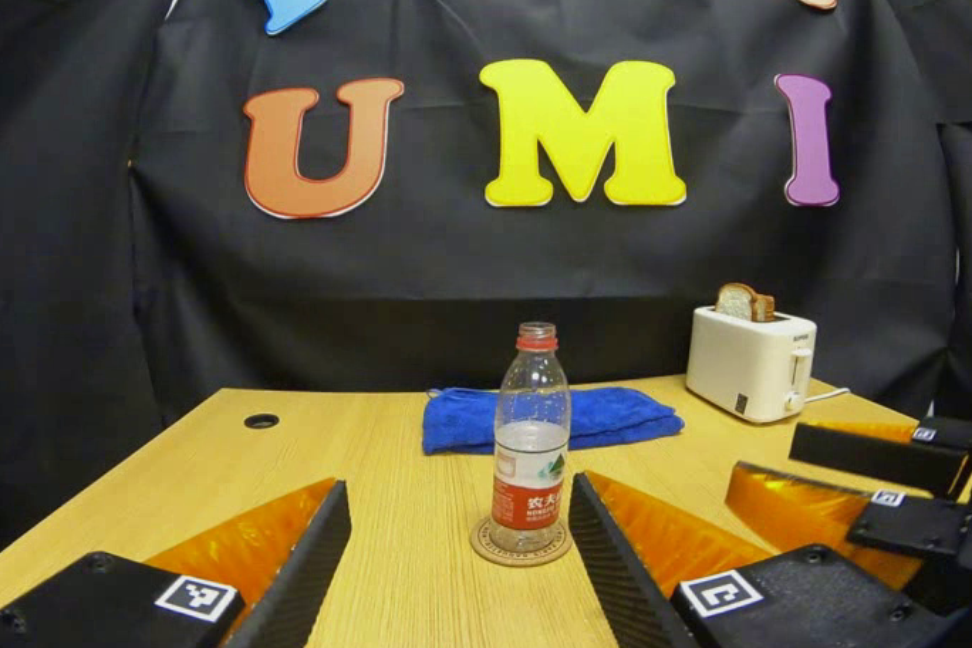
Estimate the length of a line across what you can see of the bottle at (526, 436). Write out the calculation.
Real size: about 5.1 cm
Edge pixels: (495, 435), (568, 439)
Apparent size = sqrt((568 - 495)^2 + (439 - 435)^2) = 73 px
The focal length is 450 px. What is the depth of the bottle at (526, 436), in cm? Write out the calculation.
Depth = focal length * real size / apparent size = 450 * 5.1 / 73 = 31.4 cm
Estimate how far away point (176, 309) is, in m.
0.699
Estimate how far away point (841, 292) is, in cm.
63.5
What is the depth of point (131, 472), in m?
0.378
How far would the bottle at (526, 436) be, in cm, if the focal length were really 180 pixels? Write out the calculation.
Depth = focal length * real size / apparent size = 180 * 5.1 / 73 = 12.6 cm
